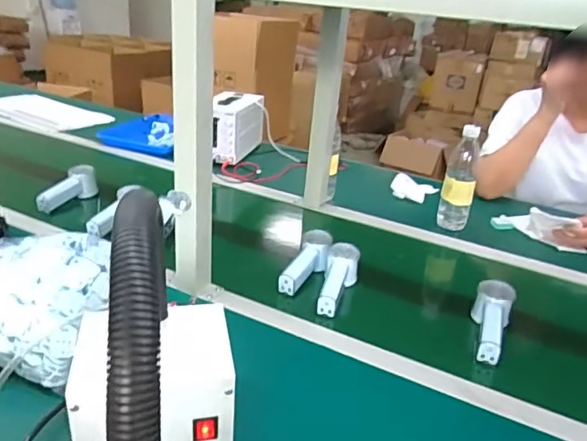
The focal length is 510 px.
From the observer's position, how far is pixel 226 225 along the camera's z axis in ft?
4.77

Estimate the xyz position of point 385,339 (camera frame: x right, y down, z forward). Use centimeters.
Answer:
(23.2, 30.1, 127.5)

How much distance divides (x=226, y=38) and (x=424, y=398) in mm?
1904

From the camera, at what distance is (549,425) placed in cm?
63.8

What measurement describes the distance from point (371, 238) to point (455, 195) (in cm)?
25.3

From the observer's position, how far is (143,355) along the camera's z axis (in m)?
0.27

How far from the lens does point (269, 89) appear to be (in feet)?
8.53

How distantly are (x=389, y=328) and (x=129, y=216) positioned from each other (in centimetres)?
105.0

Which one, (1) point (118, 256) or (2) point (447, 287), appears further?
(2) point (447, 287)

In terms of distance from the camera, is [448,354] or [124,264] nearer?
[124,264]

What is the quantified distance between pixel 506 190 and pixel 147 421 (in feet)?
4.18

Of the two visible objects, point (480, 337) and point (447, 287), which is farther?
point (447, 287)

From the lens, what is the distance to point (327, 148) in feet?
3.81

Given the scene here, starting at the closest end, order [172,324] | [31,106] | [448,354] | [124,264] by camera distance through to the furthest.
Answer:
[124,264] → [172,324] → [448,354] → [31,106]

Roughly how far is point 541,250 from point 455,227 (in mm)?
198

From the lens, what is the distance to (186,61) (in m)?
0.67

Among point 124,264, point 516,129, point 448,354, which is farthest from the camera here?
point 516,129

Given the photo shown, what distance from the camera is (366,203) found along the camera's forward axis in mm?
1401

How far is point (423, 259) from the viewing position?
48.43 inches

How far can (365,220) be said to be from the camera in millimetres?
1179

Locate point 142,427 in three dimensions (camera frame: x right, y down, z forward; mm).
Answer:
(-79, 108, 264)

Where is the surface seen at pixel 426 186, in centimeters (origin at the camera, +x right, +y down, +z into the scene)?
(35.9, -9.2, 136.5)

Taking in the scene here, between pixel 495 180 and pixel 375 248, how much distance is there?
1.238ft
